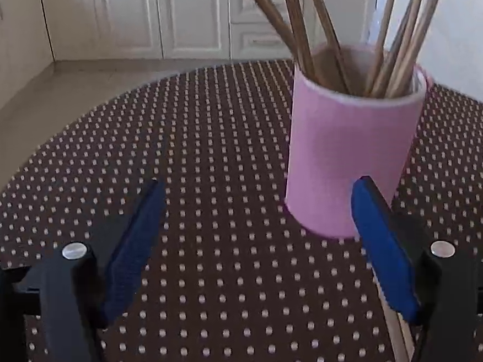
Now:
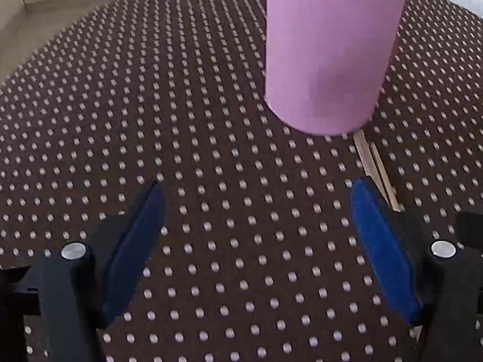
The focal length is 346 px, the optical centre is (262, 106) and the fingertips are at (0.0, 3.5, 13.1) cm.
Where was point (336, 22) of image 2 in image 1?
[354, 143]
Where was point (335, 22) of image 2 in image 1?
[353, 143]
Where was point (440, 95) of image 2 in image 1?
[451, 196]
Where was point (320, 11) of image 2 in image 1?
[340, 133]
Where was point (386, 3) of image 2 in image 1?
[402, 126]
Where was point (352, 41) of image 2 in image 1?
[368, 156]
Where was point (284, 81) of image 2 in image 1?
[304, 191]
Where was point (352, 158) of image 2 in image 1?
[361, 260]
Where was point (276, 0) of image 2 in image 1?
[300, 116]
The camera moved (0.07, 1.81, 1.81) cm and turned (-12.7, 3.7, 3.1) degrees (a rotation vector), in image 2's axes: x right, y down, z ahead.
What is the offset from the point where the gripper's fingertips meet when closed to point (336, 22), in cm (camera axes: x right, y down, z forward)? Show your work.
In image 1: (354, 143)
Lens distortion: too large to triangulate
Estimated depth ≈ 16.9 cm
Right of the camera ≈ 3.7 cm
Down from the camera ≈ -4.3 cm
Offset = (right, down, depth) - fingertips = (3.7, -4.3, 16.9) - (0.0, 3.5, 13.1) = (3.7, -7.8, 3.8) cm
Would closing now pinch that exact spot? no
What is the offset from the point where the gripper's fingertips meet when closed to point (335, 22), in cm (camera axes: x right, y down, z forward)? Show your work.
In image 1: (353, 143)
Lens distortion: too large to triangulate
Estimated depth ≈ 16.9 cm
Right of the camera ≈ 3.7 cm
Down from the camera ≈ -4.3 cm
Offset = (right, down, depth) - fingertips = (3.7, -4.3, 16.9) - (0.0, 3.5, 13.1) = (3.7, -7.8, 3.8) cm
Would closing now pinch that exact spot? no
